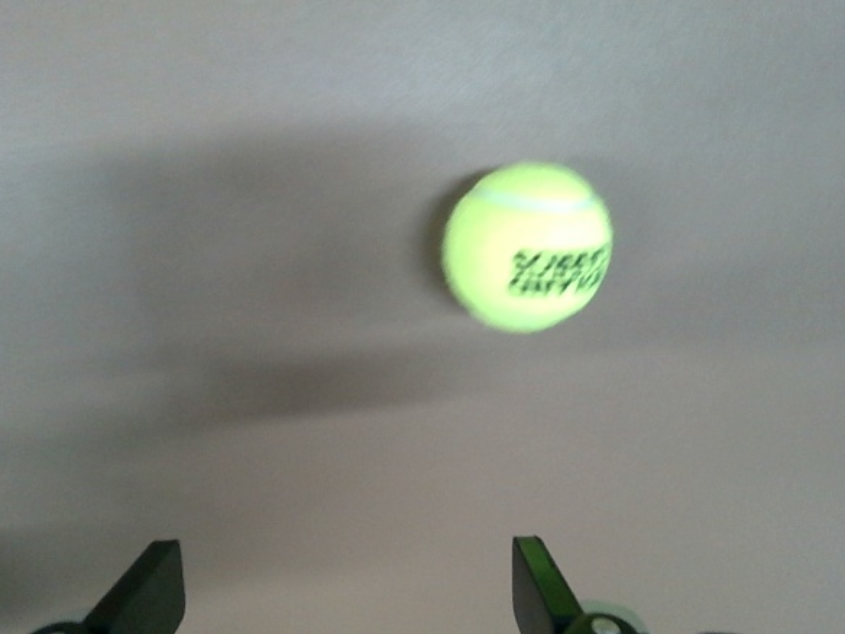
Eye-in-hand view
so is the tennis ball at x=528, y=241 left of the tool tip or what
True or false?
False
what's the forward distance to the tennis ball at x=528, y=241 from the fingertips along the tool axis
Along the tool axis, the tennis ball at x=528, y=241 sits beyond the tool tip by 5.5 centimetres.
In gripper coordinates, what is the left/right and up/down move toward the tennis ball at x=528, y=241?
Aligning the claw with the tennis ball at x=528, y=241 in the gripper's frame takes 6.5 centimetres right and 9.3 centimetres up.
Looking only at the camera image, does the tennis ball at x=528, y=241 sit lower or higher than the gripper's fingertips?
In the camera image, the tennis ball at x=528, y=241 appears higher than the gripper's fingertips.
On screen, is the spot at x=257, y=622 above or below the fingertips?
In the picture, the spot at x=257, y=622 is below the fingertips.
